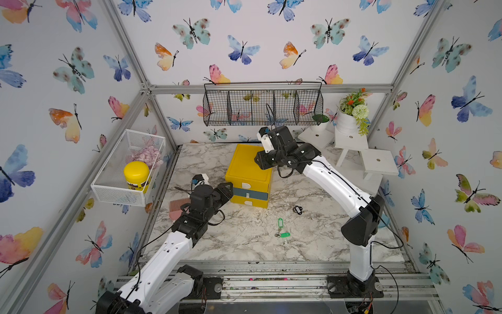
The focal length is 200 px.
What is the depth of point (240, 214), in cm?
95.1
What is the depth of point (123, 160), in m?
0.77
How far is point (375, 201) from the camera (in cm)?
49.2
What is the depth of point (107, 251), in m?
0.71
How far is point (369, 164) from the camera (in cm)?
94.0
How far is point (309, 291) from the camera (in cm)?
74.7
